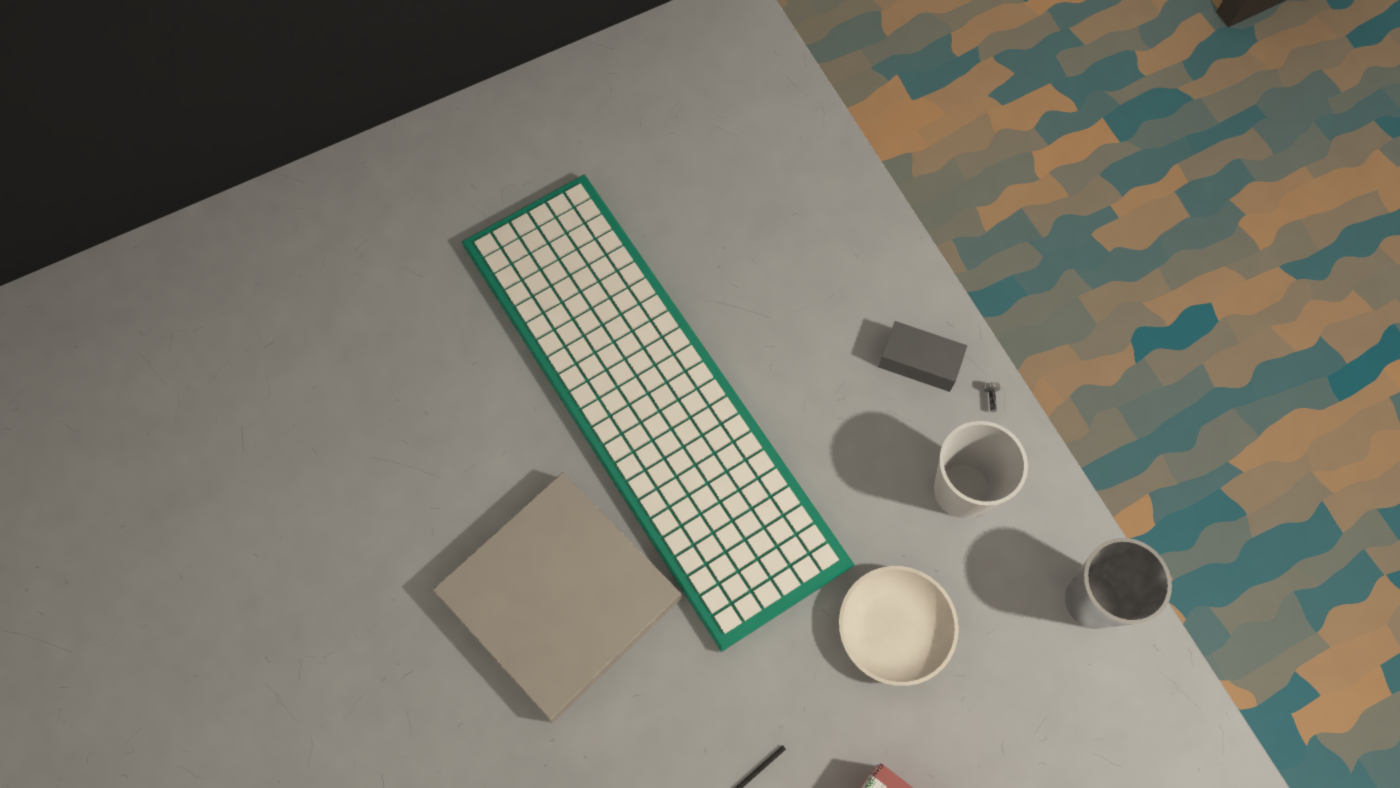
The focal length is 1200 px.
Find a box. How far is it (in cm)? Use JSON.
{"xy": [557, 596], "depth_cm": 96.1}
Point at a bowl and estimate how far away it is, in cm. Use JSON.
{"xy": [898, 625], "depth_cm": 97.3}
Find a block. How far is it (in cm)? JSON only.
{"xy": [922, 356], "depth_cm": 103.0}
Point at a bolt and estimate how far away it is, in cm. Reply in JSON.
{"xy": [992, 394], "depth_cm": 103.6}
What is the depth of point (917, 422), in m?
1.037
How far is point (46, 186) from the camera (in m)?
1.002
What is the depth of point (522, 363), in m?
1.056
